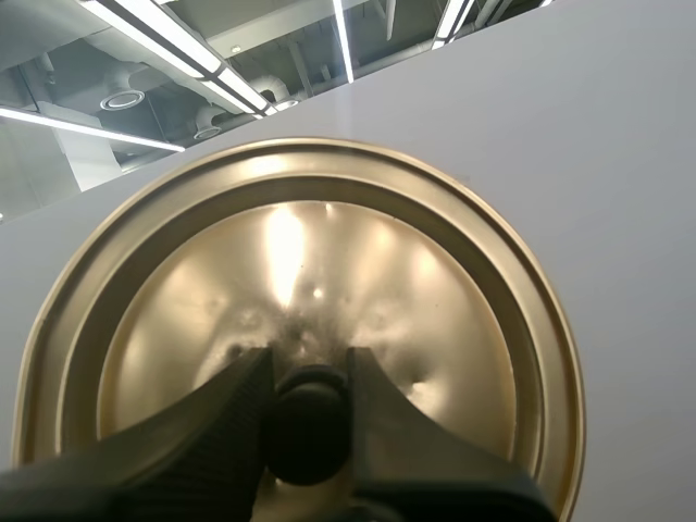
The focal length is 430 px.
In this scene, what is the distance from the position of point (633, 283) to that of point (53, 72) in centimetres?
212.4

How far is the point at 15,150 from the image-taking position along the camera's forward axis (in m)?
1.752

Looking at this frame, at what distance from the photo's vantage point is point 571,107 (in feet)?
1.149

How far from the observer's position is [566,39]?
14.36 inches

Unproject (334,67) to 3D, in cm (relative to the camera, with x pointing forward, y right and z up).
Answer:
(203.3, -9.1, 90.0)

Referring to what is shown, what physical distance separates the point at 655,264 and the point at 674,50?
0.611 ft

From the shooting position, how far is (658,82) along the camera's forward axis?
349 millimetres

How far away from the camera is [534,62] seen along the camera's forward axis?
361mm

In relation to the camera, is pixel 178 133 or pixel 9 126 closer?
pixel 9 126

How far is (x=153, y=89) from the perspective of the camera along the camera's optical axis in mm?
1882

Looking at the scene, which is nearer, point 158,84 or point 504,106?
point 504,106

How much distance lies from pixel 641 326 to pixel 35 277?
476mm

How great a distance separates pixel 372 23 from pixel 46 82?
144.5 centimetres

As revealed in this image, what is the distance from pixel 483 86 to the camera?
35.9 cm

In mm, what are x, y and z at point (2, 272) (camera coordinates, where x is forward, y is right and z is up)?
(346, -288, -14)

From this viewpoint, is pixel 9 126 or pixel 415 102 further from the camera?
pixel 9 126

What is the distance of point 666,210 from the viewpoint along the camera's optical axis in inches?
13.07
